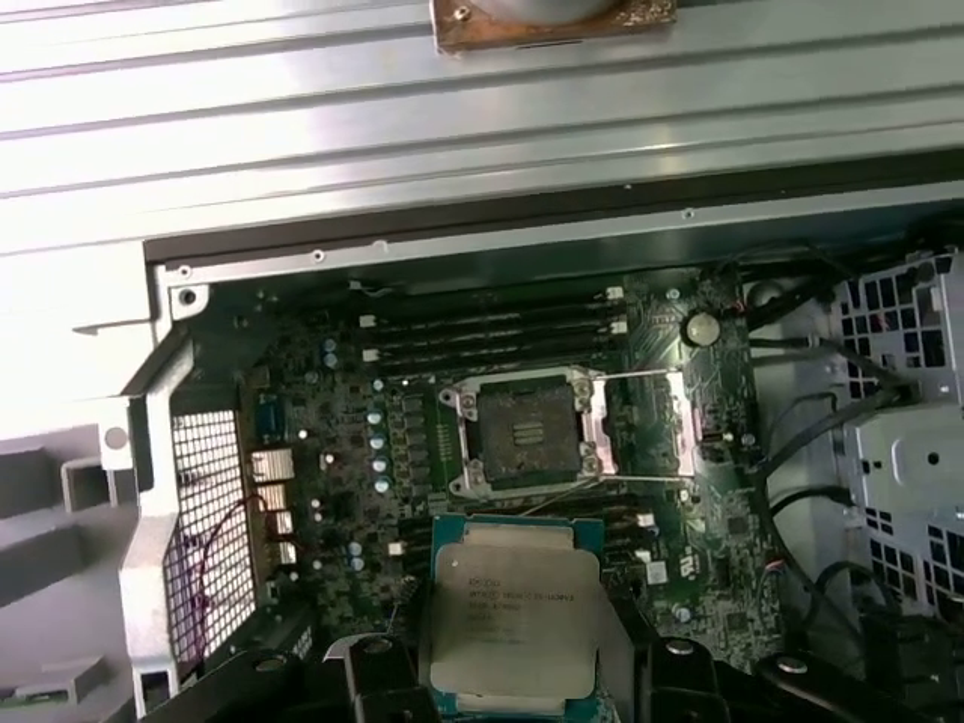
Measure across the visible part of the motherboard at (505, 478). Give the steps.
Actual span ≈ 28.2 cm
Edge pixels: (285, 489), (749, 467)
Span in the image = √((749 - 285)² + (489 - 467)²) = 465 px
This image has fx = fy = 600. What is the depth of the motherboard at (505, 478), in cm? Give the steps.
Distance = focal length × actual span / span in the image = 600 × 28.2 / 465 = 36.4 cm
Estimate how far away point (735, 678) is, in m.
0.108
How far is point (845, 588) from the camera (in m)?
0.380
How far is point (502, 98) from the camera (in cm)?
39.4
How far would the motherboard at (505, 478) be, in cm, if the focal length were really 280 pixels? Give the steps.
Distance = focal length × actual span / span in the image = 280 × 28.2 / 465 = 17.0 cm
